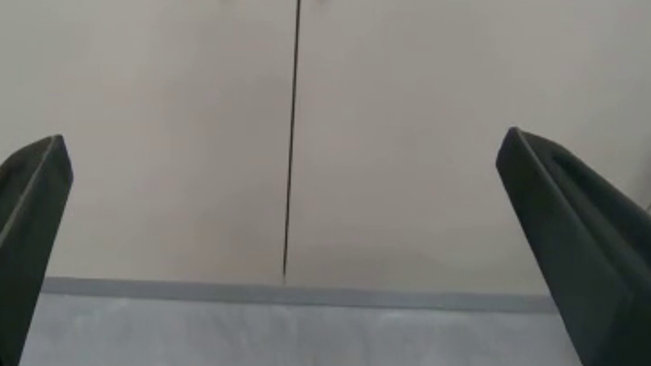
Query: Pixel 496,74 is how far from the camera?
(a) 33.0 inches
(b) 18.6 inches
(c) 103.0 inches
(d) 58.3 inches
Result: b
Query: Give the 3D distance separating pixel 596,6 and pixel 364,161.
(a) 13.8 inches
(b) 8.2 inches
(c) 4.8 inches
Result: b
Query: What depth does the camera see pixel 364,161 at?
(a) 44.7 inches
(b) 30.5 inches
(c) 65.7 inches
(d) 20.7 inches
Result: d
